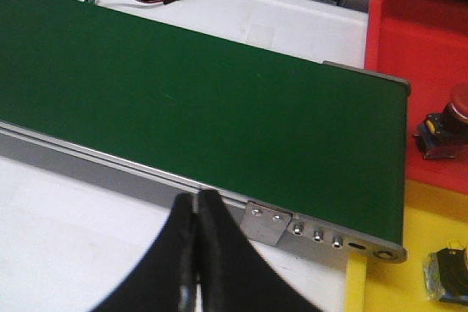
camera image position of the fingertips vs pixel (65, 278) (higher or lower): higher
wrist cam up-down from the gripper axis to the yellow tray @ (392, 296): 18.5 centimetres down
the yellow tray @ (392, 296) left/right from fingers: 15.3 centimetres right
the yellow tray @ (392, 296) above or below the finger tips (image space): below
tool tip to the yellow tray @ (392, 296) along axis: 16.5 centimetres
